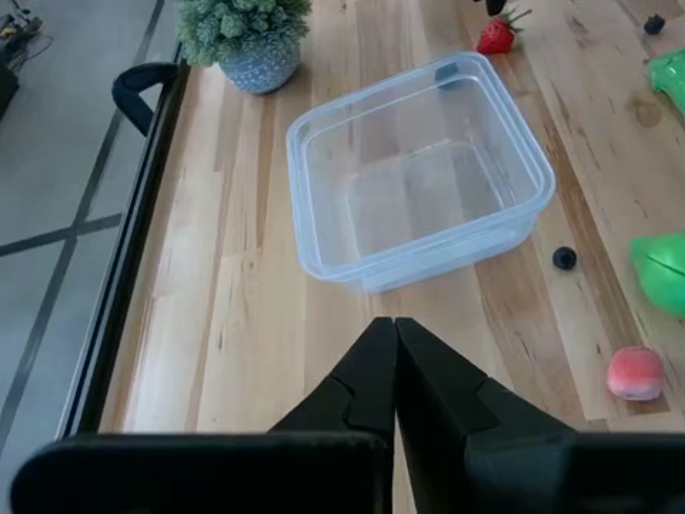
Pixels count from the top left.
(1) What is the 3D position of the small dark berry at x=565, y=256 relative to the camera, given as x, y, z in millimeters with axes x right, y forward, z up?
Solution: [138, 307, 3]
